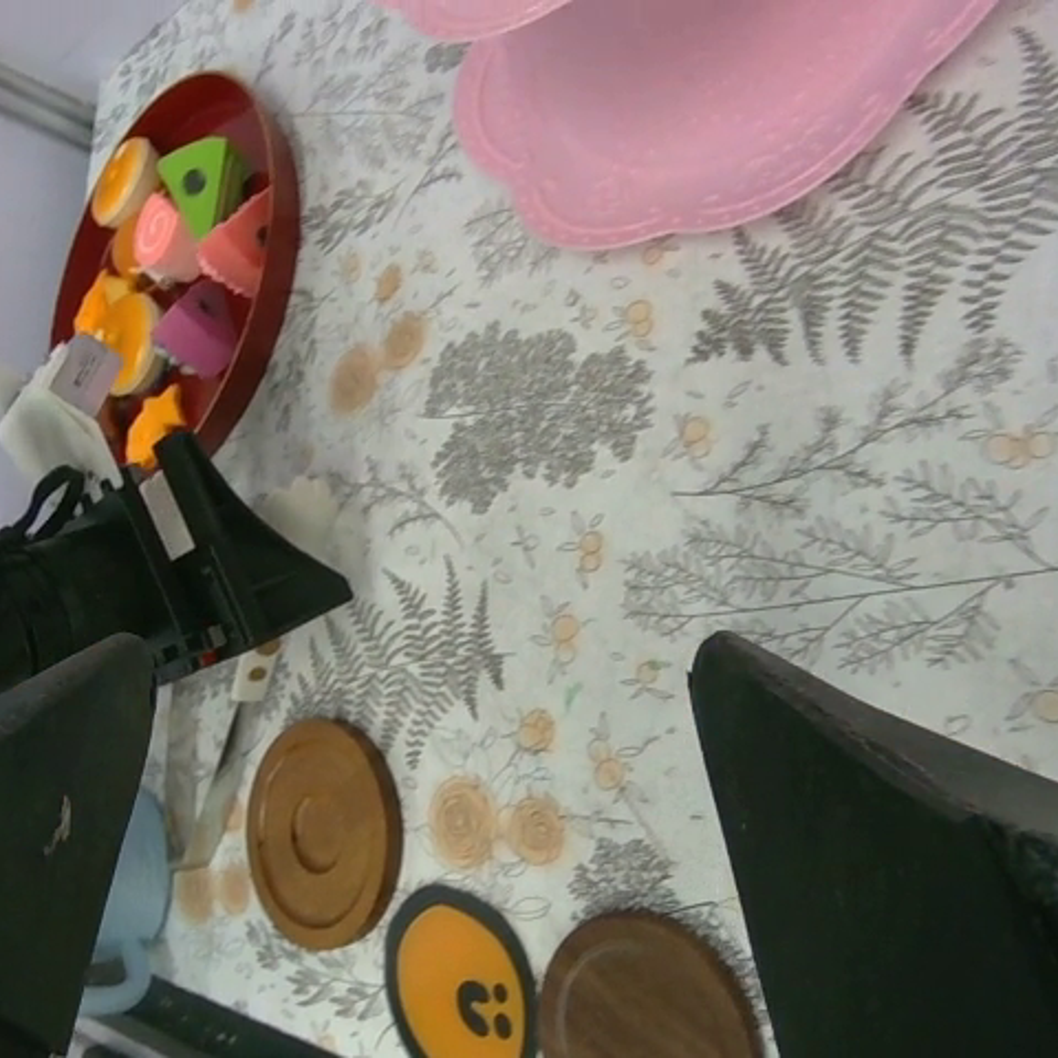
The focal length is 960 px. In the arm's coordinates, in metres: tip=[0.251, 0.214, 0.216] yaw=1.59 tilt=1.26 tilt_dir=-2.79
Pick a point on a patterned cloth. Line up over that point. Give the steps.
Patterned cloth: pixel (922, 430)
Where the gripper would land: (918, 711)
Gap right in the image ≈ 0.012 m
Gap up in the image ≈ 0.088 m
Image right, in the arm's axes = (cos(yaw), sin(yaw)) = (cos(1.59), sin(1.59)) = (-0.019, 1.000)
Image up, in the arm's axes = (-sin(yaw), cos(yaw)) = (-1.000, -0.019)
Move = gap right × image right + gap up × image up = 0.012 × (-0.019, 1.000) + 0.088 × (-1.000, -0.019) = (-0.088, 0.010) m
Target = tip + move = (0.251, 0.214) + (-0.088, 0.010) = (0.163, 0.224) m
Distance to move = √((-0.088)² + 0.010²) = 0.089 m
Lined up before the move (within 0.02 m)? 0.089 ≥ 0.02, so no
